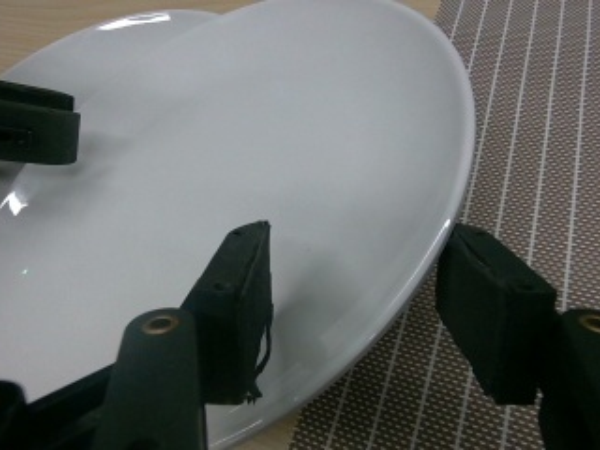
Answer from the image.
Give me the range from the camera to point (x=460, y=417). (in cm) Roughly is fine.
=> 13 centimetres.
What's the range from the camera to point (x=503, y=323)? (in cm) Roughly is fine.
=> 7 centimetres.
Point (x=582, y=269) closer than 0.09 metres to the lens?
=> No.
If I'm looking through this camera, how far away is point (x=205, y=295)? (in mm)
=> 71 millimetres.
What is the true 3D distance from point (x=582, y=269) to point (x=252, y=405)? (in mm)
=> 127 millimetres.
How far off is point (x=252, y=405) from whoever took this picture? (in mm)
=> 82 millimetres.
